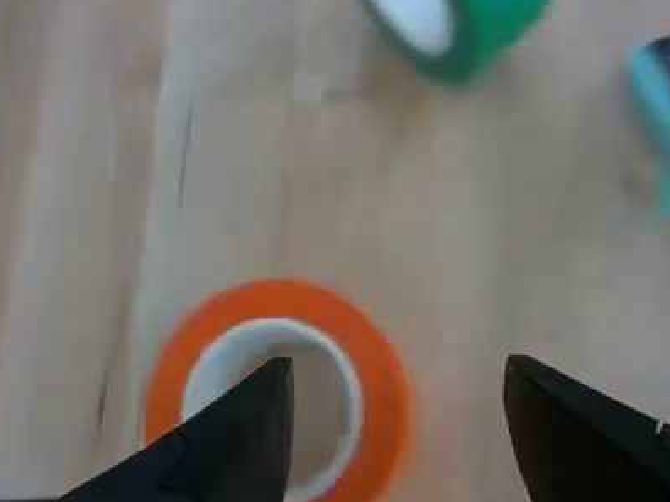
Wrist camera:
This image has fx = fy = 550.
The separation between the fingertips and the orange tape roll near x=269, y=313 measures 1.6 inches.
